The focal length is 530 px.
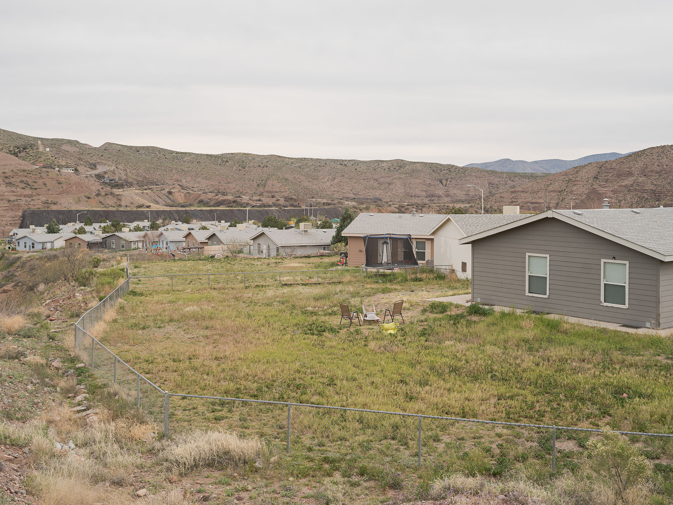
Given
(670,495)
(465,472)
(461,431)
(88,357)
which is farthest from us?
(88,357)

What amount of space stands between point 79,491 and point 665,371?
12.9 m

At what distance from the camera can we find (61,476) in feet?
26.7

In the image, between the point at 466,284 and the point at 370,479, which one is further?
the point at 466,284

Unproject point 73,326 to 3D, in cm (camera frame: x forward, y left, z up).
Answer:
(2295, 1138, -320)

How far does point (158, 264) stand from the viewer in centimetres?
5194

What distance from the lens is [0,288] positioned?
5469 centimetres

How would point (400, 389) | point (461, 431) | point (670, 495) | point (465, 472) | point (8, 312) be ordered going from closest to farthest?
1. point (670, 495)
2. point (465, 472)
3. point (461, 431)
4. point (400, 389)
5. point (8, 312)

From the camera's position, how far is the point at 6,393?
13.1 metres

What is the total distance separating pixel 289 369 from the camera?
48.1ft

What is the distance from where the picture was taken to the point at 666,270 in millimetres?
17234

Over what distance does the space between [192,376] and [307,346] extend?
436cm

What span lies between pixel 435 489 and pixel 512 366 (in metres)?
7.32

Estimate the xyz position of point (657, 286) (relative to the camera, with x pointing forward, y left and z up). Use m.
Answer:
(17.05, -10.30, -1.11)

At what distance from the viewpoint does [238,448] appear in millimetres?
9148

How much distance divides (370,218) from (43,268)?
30.6m

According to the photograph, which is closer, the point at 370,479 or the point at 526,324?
the point at 370,479

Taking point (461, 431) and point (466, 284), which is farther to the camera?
point (466, 284)

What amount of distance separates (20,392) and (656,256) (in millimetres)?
18639

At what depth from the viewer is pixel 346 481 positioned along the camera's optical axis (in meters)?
8.30

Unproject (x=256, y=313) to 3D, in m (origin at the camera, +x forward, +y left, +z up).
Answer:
(23.94, 3.60, -2.73)

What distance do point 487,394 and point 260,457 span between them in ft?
18.1

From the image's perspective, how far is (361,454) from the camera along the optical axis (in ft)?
30.1
